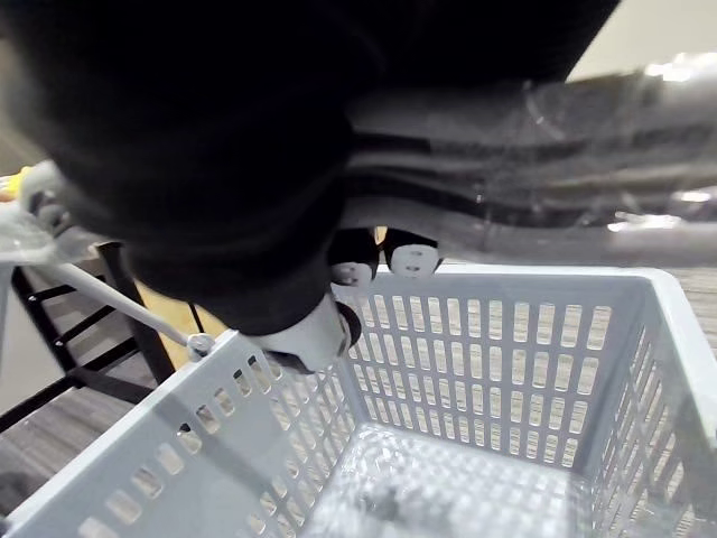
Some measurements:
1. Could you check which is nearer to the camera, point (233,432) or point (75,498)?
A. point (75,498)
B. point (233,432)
A.
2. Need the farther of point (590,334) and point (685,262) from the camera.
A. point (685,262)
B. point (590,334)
B.
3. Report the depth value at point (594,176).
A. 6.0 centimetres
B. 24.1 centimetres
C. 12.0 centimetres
A.
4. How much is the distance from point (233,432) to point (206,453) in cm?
2.3 centimetres
